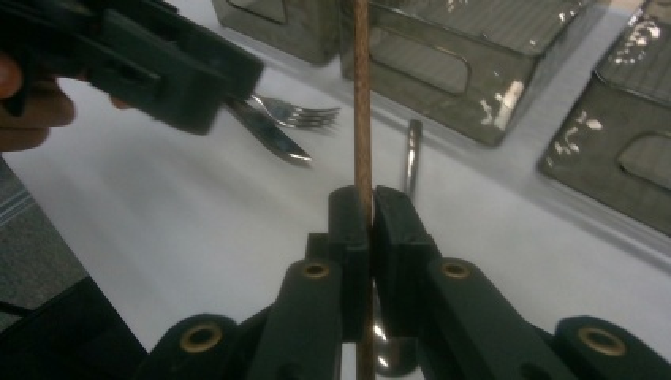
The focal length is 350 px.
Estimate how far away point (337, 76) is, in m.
0.312
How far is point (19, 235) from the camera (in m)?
1.045
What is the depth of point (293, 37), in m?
0.313
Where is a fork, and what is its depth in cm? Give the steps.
Location: (301, 116)
Edge pixels: (263, 109), (335, 120)
Size in the image = sqrt((335 - 263)^2 + (120 - 109)^2) = 73 px
Actual size: about 6.0 cm
Distance = focal length * actual size / size in the image = 350 * 6.0 / 73 = 28.8 cm
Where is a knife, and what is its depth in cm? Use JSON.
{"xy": [269, 138], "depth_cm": 26.6}
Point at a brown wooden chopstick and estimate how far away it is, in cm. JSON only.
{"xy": [363, 94], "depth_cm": 11.4}
